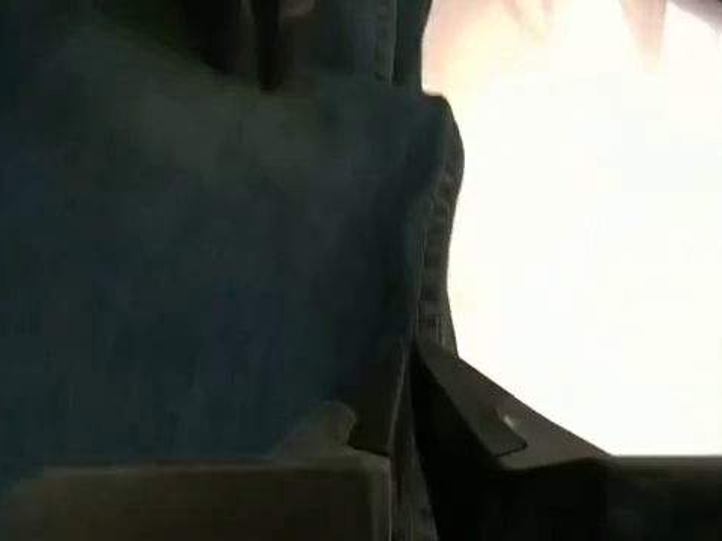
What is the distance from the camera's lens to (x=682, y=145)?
0.299 metres

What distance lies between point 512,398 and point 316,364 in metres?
0.107

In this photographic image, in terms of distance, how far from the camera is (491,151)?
251 millimetres

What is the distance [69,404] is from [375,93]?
6.43 inches

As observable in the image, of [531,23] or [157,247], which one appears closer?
[157,247]

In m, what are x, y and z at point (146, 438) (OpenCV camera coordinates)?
(-0.067, 0.052, 0.151)

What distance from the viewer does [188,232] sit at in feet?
0.568

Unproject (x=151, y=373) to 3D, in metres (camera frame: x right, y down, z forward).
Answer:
(-0.068, 0.033, 0.157)

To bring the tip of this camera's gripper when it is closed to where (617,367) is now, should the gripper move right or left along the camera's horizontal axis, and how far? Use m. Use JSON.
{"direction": "right", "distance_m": 0.114}

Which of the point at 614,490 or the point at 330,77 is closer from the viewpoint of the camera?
the point at 614,490

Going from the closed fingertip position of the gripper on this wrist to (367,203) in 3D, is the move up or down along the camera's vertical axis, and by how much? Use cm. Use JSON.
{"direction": "up", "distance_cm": 4.7}

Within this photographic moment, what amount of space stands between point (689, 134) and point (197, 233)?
0.996ft

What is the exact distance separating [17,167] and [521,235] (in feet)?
0.694

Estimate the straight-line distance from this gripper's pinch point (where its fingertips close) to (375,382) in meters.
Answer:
0.031

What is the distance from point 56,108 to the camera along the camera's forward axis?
0.173 m

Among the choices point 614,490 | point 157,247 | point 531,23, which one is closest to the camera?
point 614,490

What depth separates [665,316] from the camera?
0.253 m

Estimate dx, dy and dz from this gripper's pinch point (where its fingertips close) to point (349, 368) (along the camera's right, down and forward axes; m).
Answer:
(-0.014, 0.015, 0.064)

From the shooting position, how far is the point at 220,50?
197mm

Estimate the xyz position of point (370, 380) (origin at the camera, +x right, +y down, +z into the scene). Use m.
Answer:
(0.002, 0.018, 0.081)

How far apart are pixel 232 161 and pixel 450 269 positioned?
0.106 meters

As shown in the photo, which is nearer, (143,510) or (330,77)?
(143,510)

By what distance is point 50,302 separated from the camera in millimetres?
155

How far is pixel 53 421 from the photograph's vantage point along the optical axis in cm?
14.5

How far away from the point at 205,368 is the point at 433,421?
0.340 ft

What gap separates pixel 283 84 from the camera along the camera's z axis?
203 millimetres

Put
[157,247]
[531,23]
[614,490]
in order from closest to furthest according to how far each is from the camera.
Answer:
[614,490] < [157,247] < [531,23]
